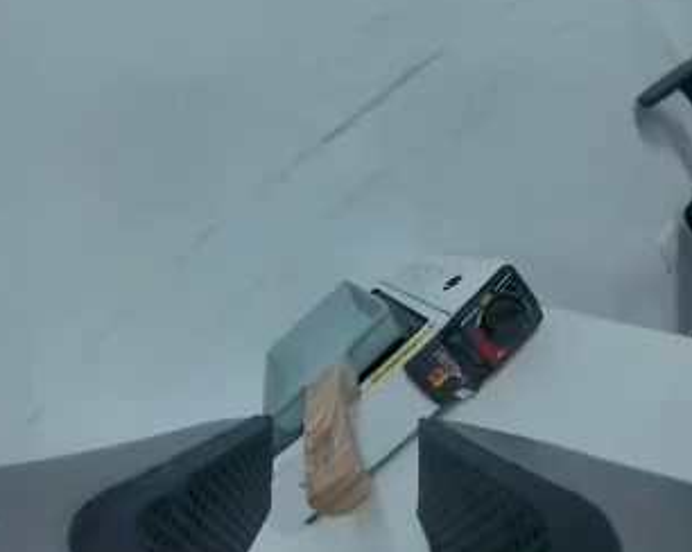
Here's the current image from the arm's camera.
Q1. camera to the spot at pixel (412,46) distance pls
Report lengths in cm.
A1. 54.9 cm

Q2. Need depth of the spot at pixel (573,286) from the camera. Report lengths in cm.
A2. 64.7 cm

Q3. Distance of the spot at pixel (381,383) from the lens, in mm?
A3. 303 mm

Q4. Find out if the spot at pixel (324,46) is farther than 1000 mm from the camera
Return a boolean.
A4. false

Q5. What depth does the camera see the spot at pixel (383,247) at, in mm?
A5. 569 mm

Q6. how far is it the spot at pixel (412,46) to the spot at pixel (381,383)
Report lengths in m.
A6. 0.582 m

